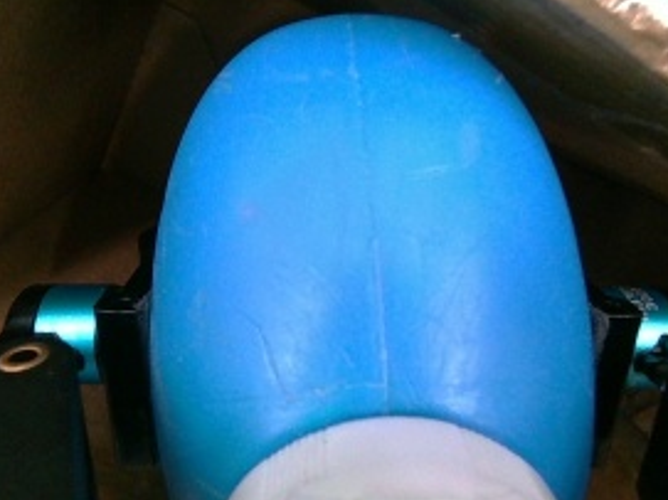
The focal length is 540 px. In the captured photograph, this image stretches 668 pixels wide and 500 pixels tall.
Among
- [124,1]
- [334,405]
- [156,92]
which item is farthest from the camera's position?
[156,92]

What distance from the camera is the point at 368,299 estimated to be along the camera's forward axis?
6.5 cm

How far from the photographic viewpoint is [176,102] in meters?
0.20

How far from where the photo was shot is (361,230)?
2.68 inches

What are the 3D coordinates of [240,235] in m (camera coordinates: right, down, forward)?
(-0.012, -0.002, 0.070)

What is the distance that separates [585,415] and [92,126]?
0.16 metres

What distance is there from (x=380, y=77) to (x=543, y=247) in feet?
0.11

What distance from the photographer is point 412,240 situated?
0.07m

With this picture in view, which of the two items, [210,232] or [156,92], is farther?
[156,92]

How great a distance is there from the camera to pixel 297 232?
69mm

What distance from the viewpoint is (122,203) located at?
0.626ft

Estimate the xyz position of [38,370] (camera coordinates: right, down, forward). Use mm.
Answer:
(-38, 16, 66)

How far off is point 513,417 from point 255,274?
0.04 meters

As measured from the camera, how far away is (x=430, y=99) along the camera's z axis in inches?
2.97

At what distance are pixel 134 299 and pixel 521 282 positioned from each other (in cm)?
5.6

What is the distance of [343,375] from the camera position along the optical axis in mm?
63

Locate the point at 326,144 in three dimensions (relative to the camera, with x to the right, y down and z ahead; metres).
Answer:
(-0.001, -0.014, 0.072)

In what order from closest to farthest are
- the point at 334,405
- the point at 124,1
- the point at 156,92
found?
the point at 334,405, the point at 124,1, the point at 156,92

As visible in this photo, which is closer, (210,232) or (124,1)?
(210,232)

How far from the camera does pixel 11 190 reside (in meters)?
0.12

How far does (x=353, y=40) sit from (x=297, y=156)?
0.02 m

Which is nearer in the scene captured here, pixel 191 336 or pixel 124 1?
pixel 191 336
